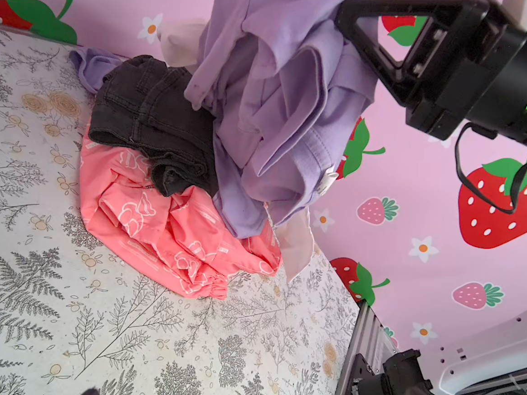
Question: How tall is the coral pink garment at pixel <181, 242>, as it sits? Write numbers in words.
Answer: Seventy-five millimetres.

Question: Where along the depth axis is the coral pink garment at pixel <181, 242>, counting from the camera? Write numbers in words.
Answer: Three hundred ninety-five millimetres.

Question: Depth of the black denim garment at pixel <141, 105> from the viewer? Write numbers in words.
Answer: Three hundred ninety-five millimetres.

